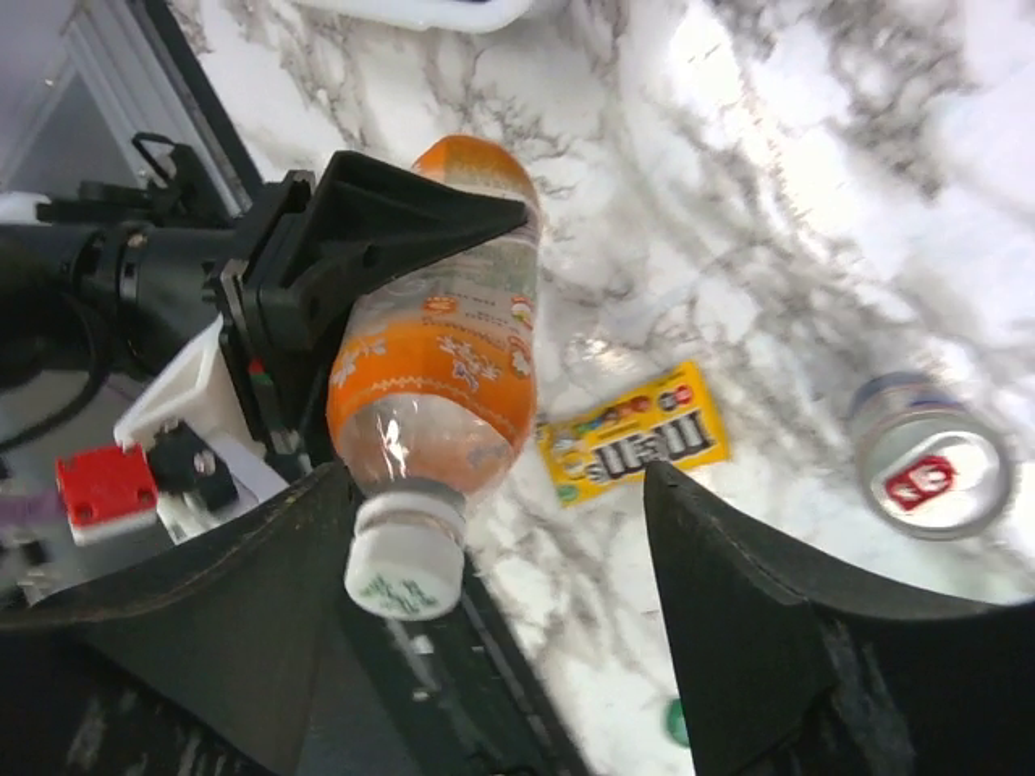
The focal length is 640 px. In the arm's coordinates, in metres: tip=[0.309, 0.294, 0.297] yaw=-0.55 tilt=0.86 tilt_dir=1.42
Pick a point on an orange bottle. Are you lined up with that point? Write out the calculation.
Orange bottle: at (432, 379)
Going straight down, the gripper lands at: (690, 383)
Offset right in the picture ≈ -0.033 m
Offset up in the picture ≈ 0.020 m
Picture right, in the arm's axes = (cos(yaw), sin(yaw)) = (cos(-0.55), sin(-0.55)) = (0.853, -0.523)
Picture up, in the arm's axes = (-sin(yaw), cos(yaw)) = (0.523, 0.853)
Move = offset right * picture right + offset up * picture up = -0.033 * (0.853, -0.523) + 0.020 * (0.523, 0.853) = (-0.018, 0.034) m
Goal = tip + move = (0.309, 0.294) + (-0.018, 0.034) = (0.291, 0.328) m
Distance to move = sqrt((-0.018)^2 + 0.034^2) = 0.038 m
Lined up (within 0.02 m)? 0.038 >= 0.02, so no
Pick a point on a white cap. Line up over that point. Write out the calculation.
White cap: at (405, 569)
Going straight down, the gripper lands at: (690, 383)
Offset right in the picture ≈ -0.023 m
Offset up in the picture ≈ -0.025 m
Picture right, in the arm's axes = (cos(yaw), sin(yaw)) = (cos(-0.55), sin(-0.55)) = (0.853, -0.523)
Picture up, in the arm's axes = (-sin(yaw), cos(yaw)) = (0.523, 0.853)
Move = offset right * picture right + offset up * picture up = -0.023 * (0.853, -0.523) + (-0.025) * (0.523, 0.853) = (-0.033, -0.009) m
Goal = tip + move = (0.309, 0.294) + (-0.033, -0.009) = (0.276, 0.285) m
Distance to move = sqrt((-0.033)^2 + (-0.009)^2) = 0.034 m
Lined up before the move (within 0.02 m)? 0.034 >= 0.02, so no
